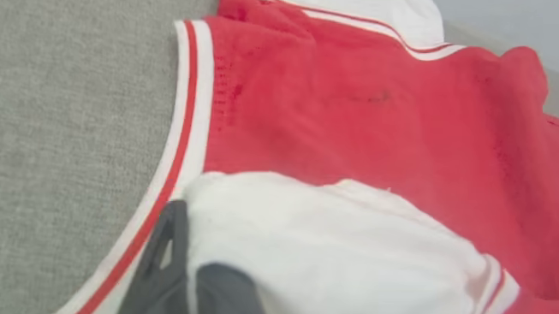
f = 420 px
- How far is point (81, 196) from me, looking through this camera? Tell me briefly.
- Roughly 5 inches.
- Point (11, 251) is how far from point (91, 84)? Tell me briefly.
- Roughly 3 inches in a straight line.
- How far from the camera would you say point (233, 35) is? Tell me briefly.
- Close to 7 inches.
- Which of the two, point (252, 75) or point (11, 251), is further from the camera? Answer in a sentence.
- Point (252, 75) is farther.
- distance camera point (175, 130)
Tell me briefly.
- 6 inches.
